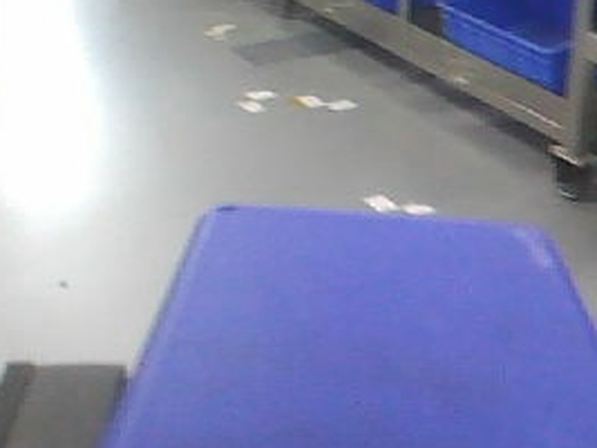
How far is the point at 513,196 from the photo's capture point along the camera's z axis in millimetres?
2299

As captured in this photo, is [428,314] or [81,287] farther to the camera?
[81,287]

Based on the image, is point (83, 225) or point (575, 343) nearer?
point (575, 343)

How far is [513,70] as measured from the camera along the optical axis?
2476mm

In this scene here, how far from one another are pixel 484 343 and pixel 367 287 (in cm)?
1.4

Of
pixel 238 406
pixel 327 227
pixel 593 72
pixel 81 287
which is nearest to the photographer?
pixel 238 406

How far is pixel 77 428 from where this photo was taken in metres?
0.103

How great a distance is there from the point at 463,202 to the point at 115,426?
7.279 feet

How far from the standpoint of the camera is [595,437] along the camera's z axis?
0.280 ft

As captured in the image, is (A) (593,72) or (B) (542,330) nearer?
(B) (542,330)

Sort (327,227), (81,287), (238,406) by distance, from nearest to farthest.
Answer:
(238,406) < (327,227) < (81,287)

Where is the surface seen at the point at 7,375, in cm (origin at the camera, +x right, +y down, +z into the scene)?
(-2.8, 1.5, 11.2)

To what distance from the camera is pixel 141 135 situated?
8.515 ft

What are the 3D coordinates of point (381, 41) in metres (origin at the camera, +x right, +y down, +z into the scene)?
(0.214, -0.479, 2.869)

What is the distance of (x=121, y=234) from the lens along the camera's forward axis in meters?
2.208

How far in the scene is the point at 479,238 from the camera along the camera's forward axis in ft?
0.383

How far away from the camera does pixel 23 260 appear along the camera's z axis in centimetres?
212.1

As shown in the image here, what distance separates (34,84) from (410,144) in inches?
39.91

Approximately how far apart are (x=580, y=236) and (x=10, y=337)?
1069 millimetres

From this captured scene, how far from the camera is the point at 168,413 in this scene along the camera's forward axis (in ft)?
0.290

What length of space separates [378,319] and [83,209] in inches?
87.93

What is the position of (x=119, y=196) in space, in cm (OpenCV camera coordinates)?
(-37.5, -6.0, 234.7)

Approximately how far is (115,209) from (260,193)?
0.298 meters
